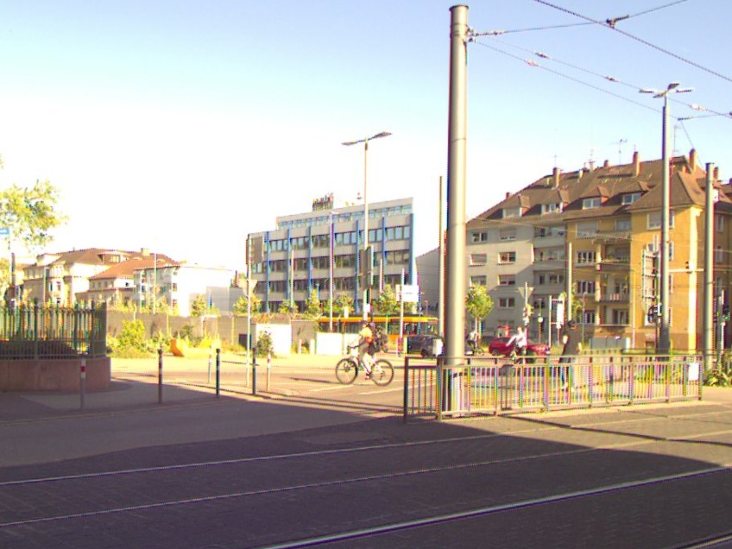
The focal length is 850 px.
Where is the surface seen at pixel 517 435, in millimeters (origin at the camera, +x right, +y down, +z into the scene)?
(1890, 2004, 11424)

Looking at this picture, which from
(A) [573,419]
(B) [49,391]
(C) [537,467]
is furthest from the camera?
(B) [49,391]

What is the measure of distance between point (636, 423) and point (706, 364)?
1299cm

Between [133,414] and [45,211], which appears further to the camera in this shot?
[45,211]

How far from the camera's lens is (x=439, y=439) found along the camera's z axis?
1068cm

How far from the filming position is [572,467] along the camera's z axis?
348 inches

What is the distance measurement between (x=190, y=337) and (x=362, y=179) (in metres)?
21.6

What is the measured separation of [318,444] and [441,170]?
6014 millimetres

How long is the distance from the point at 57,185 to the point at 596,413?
5087cm

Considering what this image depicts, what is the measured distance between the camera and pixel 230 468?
8035mm

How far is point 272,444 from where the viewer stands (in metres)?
9.67

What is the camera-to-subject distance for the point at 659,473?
8.92 meters

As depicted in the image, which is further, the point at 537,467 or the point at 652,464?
the point at 652,464

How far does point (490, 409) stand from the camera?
1437 cm

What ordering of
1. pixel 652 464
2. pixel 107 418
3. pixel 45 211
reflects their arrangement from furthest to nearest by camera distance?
pixel 45 211
pixel 107 418
pixel 652 464

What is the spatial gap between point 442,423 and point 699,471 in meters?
3.92

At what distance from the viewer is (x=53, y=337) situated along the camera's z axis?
56.6 ft

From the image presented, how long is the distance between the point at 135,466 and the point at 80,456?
2.42 ft

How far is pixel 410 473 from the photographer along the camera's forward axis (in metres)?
8.03

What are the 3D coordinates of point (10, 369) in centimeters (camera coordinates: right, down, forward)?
(-712, 181, 1605)

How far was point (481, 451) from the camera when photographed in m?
9.91

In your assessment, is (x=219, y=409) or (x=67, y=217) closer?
(x=219, y=409)

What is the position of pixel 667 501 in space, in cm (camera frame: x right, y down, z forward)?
(240, 179, 743)
